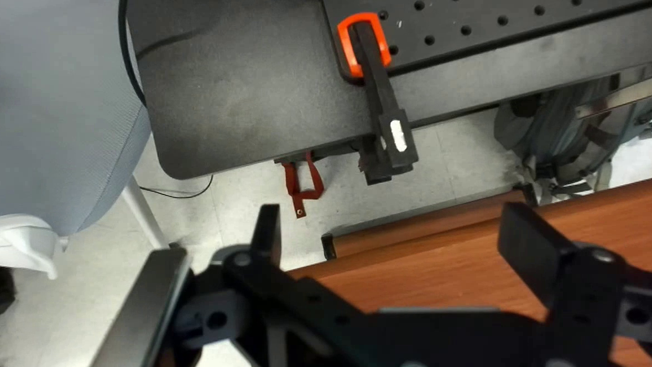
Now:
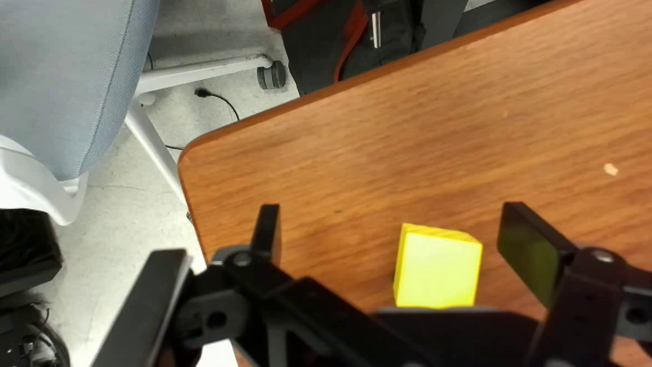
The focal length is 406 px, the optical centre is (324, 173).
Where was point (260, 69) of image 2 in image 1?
hidden
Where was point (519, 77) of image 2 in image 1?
[473, 270]
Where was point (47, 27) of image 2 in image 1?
[62, 101]
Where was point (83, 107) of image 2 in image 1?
[90, 176]
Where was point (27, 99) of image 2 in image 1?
[34, 163]
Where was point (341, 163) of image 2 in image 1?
hidden
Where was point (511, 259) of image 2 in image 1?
on the gripper
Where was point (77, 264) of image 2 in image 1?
[31, 297]
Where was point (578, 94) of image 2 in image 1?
[506, 284]
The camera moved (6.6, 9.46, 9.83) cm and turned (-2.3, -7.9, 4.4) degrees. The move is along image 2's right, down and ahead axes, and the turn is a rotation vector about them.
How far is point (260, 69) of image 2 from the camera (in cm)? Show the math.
Match in image 1: hidden, so can't triangulate
Estimated depth ~ 92.8 cm
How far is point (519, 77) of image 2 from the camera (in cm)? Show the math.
Match in image 1: (473, 270)
Lens distortion: small
With the camera's turn undone = (473, 270) rotated by (2.3, 7.9, -4.4) degrees = (546, 244)
Shift in y = 244 - 77 = 167 px
Pixels from centre = 244 - 173 = 71 px
Depth = (focal length * move down - pixels from centre * move ahead) / shift = (406 * 9.46 - 71 * 9.83) / 167 = (3840.76 - 697.93) / 167 = 3142.83 / 167 = 18.8 cm
